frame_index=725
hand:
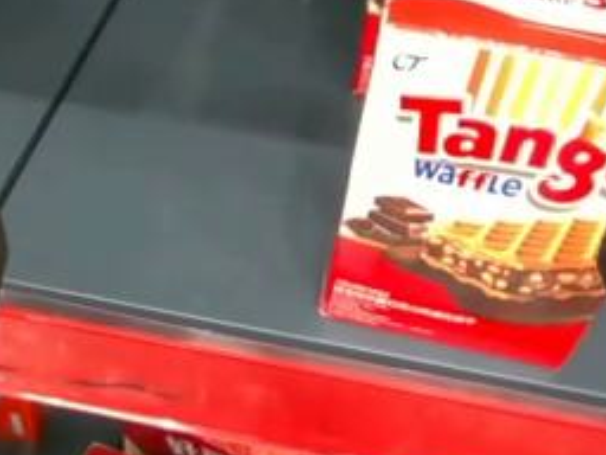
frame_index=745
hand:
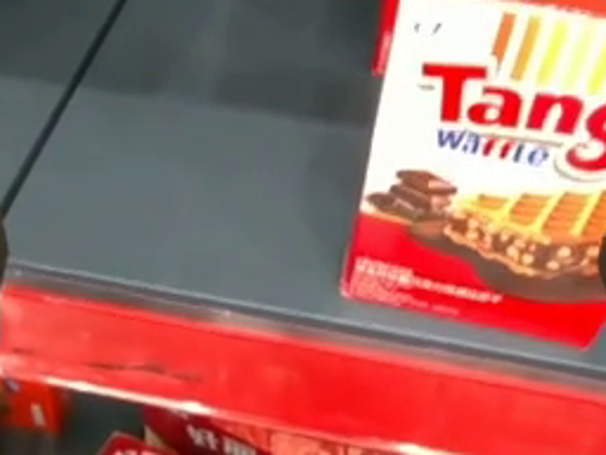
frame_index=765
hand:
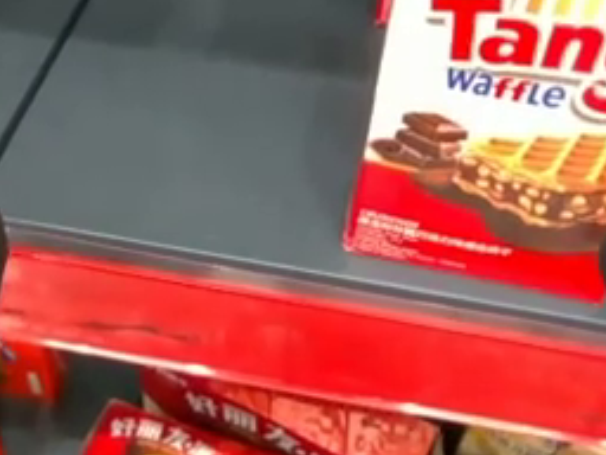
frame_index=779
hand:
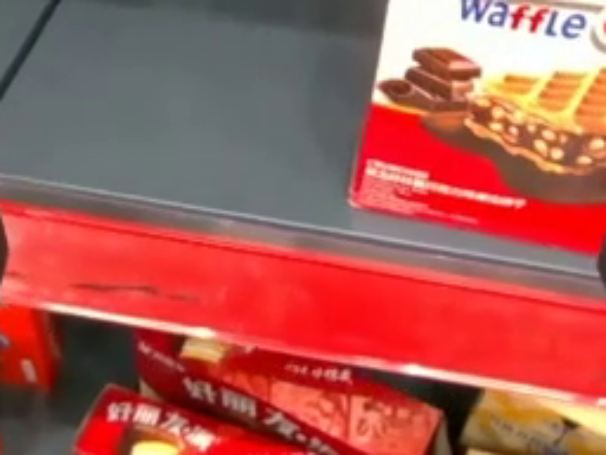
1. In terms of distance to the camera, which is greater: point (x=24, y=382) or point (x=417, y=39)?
Point (x=24, y=382)
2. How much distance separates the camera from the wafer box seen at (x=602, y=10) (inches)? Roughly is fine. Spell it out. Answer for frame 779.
Nine inches
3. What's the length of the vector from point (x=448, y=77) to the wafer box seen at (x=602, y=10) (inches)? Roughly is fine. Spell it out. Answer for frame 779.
Two inches
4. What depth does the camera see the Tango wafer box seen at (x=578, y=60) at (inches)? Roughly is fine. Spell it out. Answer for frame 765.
Nine inches
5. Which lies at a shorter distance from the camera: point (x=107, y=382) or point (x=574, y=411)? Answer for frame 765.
Point (x=574, y=411)
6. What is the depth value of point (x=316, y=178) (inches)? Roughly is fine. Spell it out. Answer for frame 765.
Thirteen inches
